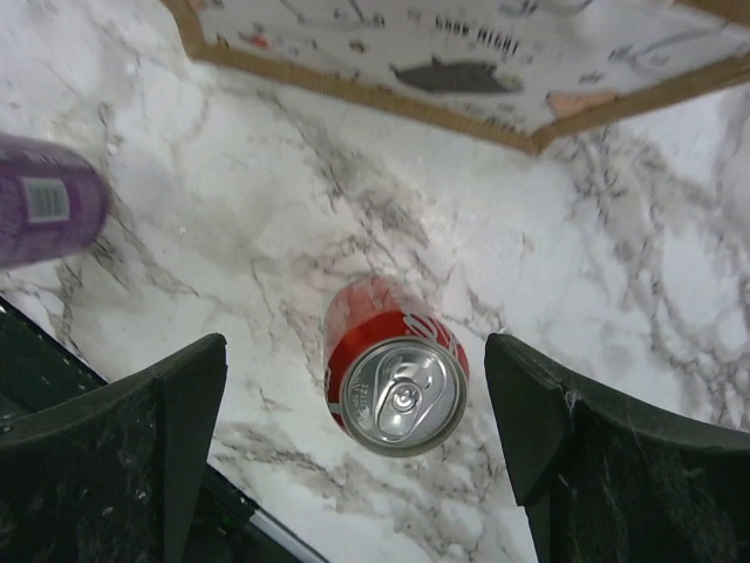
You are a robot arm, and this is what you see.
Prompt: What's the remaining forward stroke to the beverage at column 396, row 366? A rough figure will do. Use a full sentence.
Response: The along-axis distance from the fingertips to the beverage at column 396, row 366 works out to 12 mm.

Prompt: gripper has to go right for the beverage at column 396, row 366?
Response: Yes

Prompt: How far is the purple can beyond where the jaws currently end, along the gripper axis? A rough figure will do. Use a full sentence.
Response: Moving straight along its axis, the tool tip reaches the level of the purple can after 88 mm.

